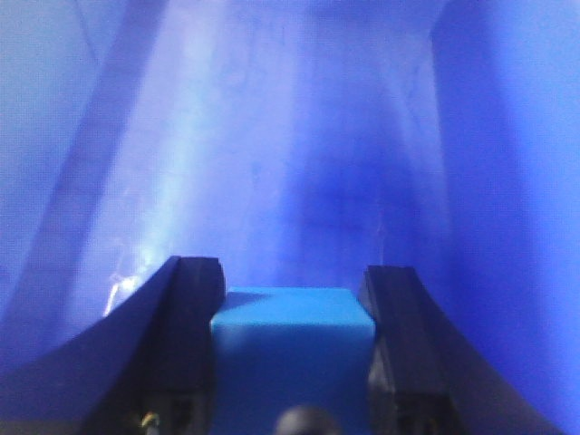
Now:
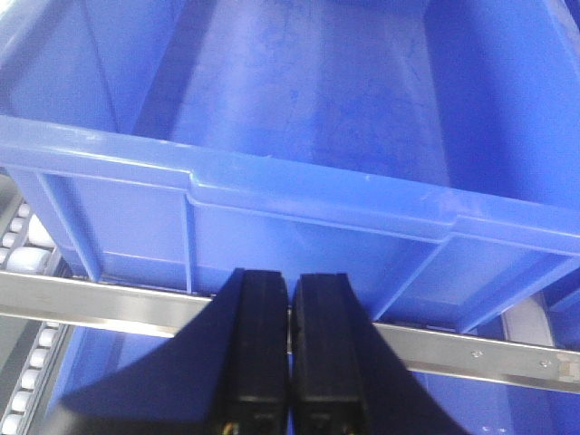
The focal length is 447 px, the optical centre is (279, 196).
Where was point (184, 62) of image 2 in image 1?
[109, 128]
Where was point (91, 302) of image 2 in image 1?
out of view
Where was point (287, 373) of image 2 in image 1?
on the gripper
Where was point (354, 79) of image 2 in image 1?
[337, 138]
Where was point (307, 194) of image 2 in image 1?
out of view
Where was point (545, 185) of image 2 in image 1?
out of view
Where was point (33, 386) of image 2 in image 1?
out of view
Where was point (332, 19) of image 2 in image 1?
[312, 43]
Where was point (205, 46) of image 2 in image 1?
[140, 99]
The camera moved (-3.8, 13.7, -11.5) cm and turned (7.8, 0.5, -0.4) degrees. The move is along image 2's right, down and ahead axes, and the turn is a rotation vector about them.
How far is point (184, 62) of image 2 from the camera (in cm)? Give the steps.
In image 1: (109, 128)
Lens distortion: small
Corrected for the turn = (109, 128) rotated by (-7.8, -0.5, 0.4) degrees = (107, 188)
Disparity in y = 188 - 62 = 126 px
Pixels from centre = 188 - 196 = -8 px
Depth = (focal length · move down - pixels from centre · move ahead) / disparity = (447 · 13.7 - (-8) · (-11.5)) / 126 = (6123.9 - 92) / 126 = 6031.9 / 126 = 47.9 cm
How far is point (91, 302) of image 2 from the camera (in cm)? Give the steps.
In image 1: out of view, so can't triangulate
Depth by eye ≈ 33.3 cm
